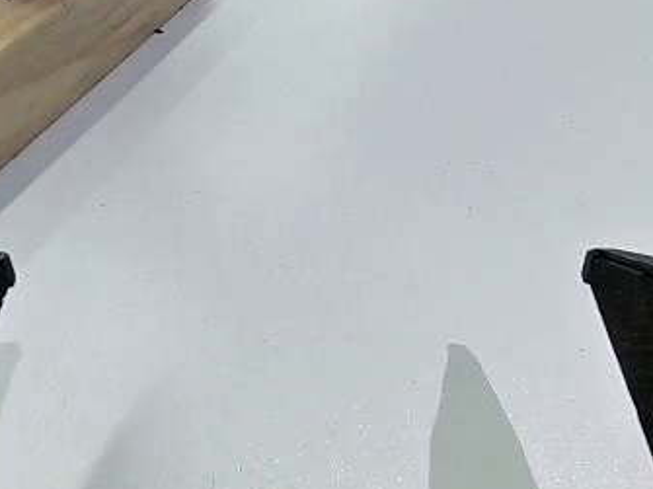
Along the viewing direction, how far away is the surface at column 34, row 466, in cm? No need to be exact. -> 11 centimetres
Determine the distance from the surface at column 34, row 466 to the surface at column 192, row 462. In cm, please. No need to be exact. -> 3 centimetres
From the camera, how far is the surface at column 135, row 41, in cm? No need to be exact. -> 18 centimetres
